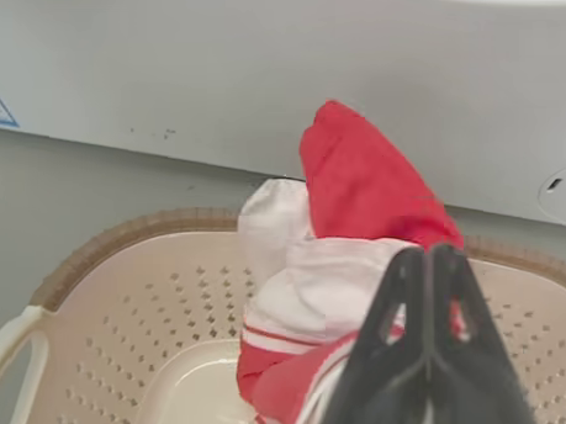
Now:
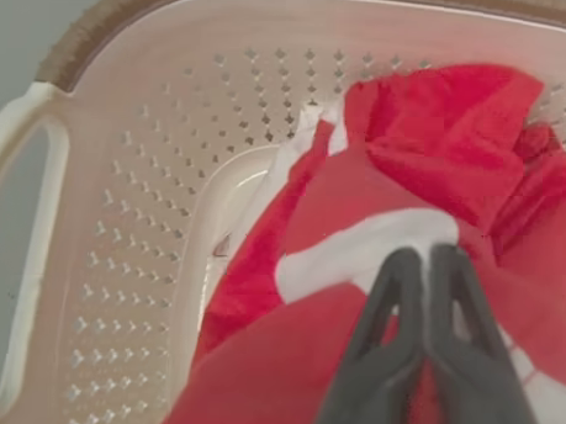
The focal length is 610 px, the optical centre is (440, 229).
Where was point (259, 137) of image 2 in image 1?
[204, 334]
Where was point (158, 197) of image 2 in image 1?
[113, 391]
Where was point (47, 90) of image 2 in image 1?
[38, 312]
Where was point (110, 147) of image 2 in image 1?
[79, 352]
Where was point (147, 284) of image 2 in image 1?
out of view
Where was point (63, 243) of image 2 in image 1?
out of view
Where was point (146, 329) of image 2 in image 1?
out of view
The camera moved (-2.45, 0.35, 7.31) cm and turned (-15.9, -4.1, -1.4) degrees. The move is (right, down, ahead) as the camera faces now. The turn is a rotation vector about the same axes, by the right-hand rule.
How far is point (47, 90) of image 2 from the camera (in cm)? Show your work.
Match in image 1: (38, 312)
Lens distortion: small
With the camera's turn undone = (38, 312) rotated by (15.9, 4.1, 1.4) degrees = (97, 133)
Disparity in x = 97 − 47 = 50 px
Pixels from centre = 97 − 440 = -343 px
Depth = (focal length × move right − pixels from centre × move ahead) / disparity = (610 × (-2.45) − (-343) × 7.31) / 50 = (-1494.5 − (-2507.33)) / 50 = 1012.83 / 50 = 20.3 cm
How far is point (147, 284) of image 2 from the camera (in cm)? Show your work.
Match in image 1: out of view, so can't triangulate
Depth by eye ≈ 29.8 cm
